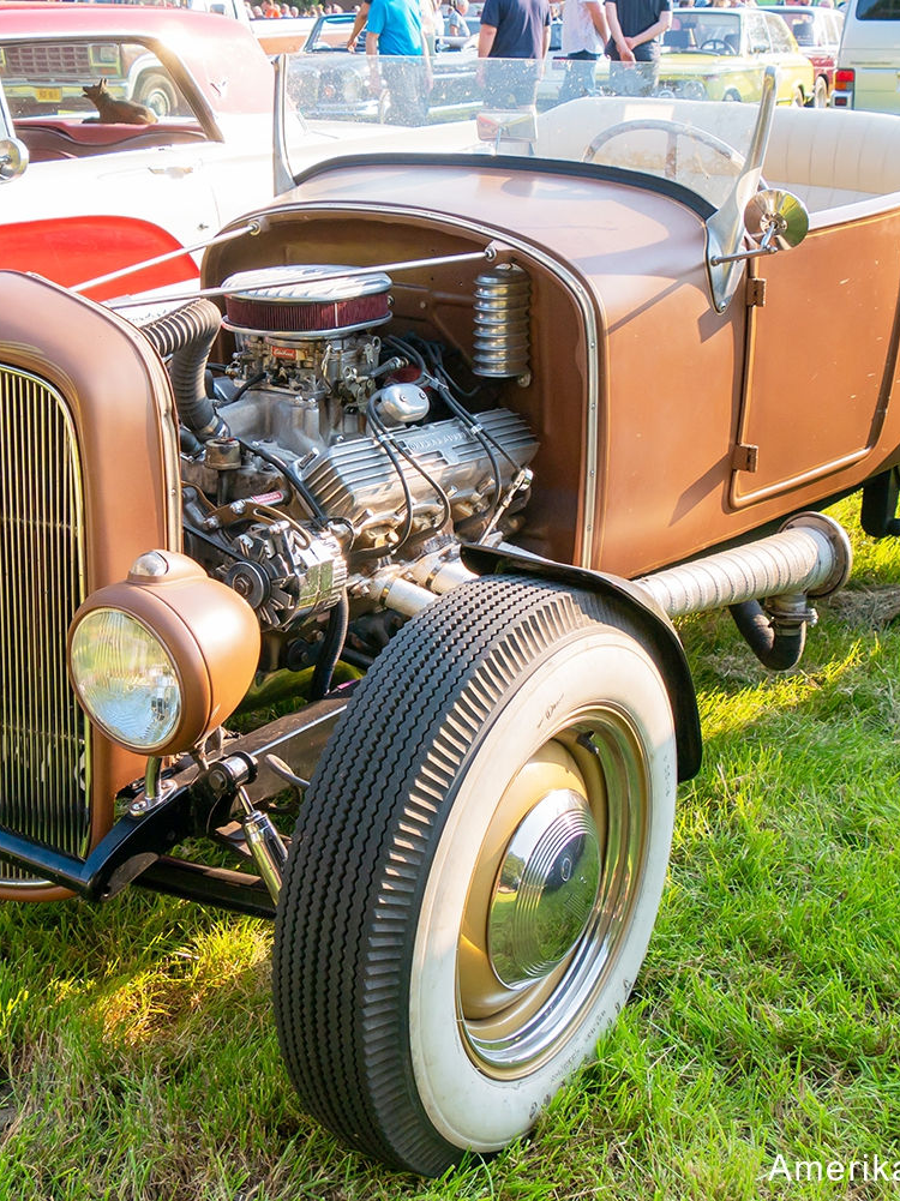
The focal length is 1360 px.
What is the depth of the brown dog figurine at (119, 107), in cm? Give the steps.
Endpoints: (85, 86), (154, 123)
Physical size ≈ 30.6 cm
Size in pixels = sqrt((154 - 85)^2 + (123 - 86)^2) = 78 px
Depth = focal length * physical size / size in pixels = 1360 * 30.6 / 78 = 533.5 cm
